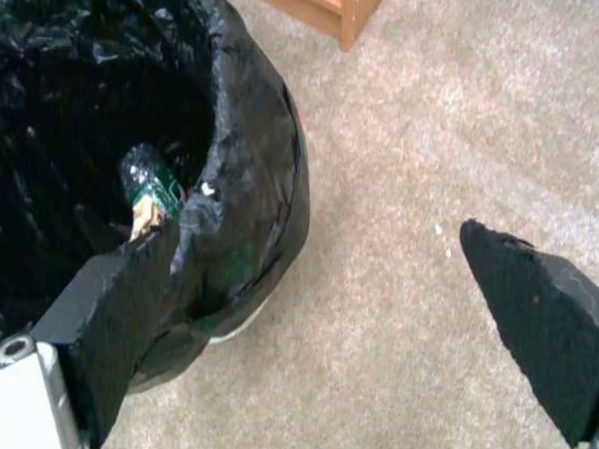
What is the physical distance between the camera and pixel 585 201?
498 millimetres

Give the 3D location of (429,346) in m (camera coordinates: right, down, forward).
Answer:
(0.169, 0.120, 0.453)

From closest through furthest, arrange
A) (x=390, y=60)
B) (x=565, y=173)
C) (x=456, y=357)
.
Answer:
(x=456, y=357) < (x=565, y=173) < (x=390, y=60)

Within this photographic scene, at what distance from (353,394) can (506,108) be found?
421 mm

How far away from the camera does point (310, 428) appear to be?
434mm

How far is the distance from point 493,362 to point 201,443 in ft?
1.245

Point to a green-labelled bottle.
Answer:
(154,184)

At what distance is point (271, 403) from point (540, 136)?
501mm

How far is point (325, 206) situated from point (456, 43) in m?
0.335

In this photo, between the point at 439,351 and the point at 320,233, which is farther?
the point at 320,233

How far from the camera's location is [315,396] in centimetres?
44.6

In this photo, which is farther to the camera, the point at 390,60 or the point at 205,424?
the point at 390,60

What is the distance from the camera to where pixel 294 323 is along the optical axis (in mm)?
481

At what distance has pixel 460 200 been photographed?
51.9 centimetres

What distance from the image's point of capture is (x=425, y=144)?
55.8cm

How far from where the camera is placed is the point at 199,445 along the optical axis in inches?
17.30

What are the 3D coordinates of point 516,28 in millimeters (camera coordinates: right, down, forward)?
(383, -260, 620)

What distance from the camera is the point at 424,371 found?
1.452 ft
